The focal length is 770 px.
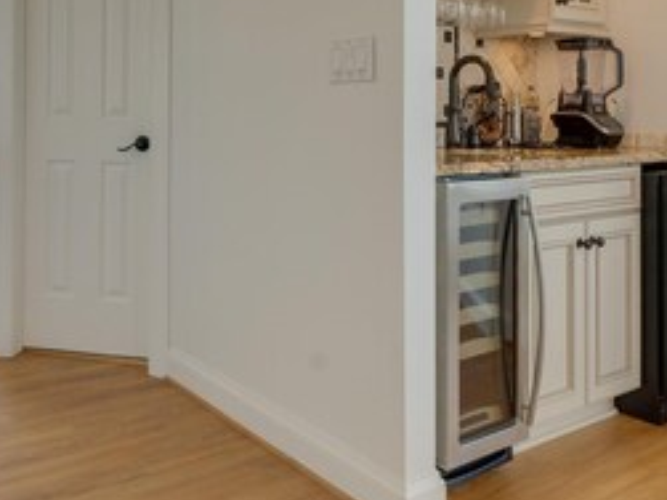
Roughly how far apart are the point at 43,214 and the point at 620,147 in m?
2.43

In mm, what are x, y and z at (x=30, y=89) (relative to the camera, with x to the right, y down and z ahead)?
(-1334, -707, 3156)

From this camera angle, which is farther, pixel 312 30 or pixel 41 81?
pixel 41 81

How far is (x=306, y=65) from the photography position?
232 centimetres

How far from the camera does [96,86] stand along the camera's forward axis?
3168mm

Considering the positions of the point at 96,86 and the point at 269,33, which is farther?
the point at 96,86

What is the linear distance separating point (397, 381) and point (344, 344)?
21cm

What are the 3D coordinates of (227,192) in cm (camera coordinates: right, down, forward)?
(-39, -21, 276)

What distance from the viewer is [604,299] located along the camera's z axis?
2995 mm

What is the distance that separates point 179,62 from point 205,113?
31 centimetres

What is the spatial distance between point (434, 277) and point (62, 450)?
128 centimetres

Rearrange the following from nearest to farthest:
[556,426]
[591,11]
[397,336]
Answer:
1. [397,336]
2. [556,426]
3. [591,11]

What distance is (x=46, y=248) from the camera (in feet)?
10.7

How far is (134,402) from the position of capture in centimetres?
290

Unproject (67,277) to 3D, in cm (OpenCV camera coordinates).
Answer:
(-118, 13, 330)

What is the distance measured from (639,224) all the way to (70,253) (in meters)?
2.22

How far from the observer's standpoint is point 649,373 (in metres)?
3.17

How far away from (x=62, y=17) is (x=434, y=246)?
6.48 feet

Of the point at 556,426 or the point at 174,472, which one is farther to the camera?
the point at 556,426

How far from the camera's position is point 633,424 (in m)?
3.12

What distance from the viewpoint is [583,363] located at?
2.94m

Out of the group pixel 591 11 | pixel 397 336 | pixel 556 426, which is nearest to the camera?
pixel 397 336

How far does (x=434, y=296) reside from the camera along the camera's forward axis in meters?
2.24
